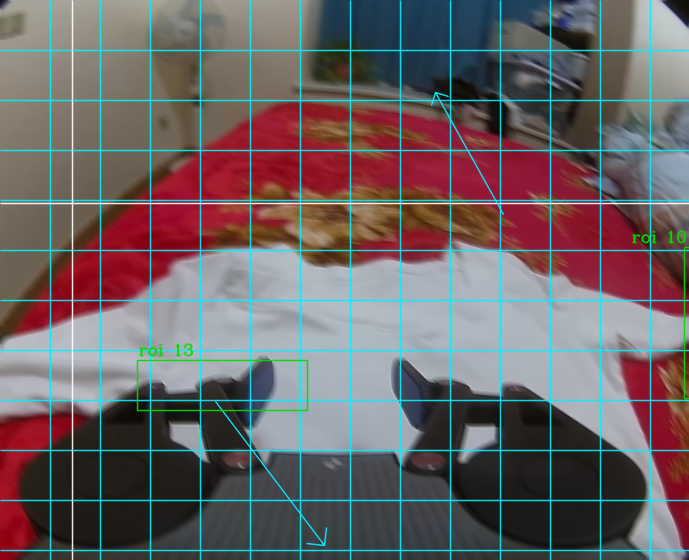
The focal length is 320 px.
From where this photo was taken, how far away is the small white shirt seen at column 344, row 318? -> In camera coordinates, the small white shirt seen at column 344, row 318 has a depth of 28.5 cm.
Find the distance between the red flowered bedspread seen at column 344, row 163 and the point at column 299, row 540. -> Taking depth into account, the red flowered bedspread seen at column 344, row 163 and the point at column 299, row 540 are 69.3 cm apart.
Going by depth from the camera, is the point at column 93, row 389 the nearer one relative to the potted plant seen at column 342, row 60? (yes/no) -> yes
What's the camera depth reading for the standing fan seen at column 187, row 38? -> Along the camera's viewing axis, the standing fan seen at column 187, row 38 is 114.8 cm out.
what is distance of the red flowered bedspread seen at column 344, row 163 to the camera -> The red flowered bedspread seen at column 344, row 163 sits 65.9 cm from the camera.
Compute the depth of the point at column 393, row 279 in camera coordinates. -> The distance from the camera to the point at column 393, row 279 is 34.6 cm.
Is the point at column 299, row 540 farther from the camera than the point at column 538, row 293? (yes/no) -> no
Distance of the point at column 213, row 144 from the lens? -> Looking through the camera, the point at column 213, row 144 is about 73.7 cm away.
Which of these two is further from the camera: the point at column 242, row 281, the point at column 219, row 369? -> Looking at the point at column 242, row 281 and the point at column 219, row 369, the one further back is the point at column 242, row 281.
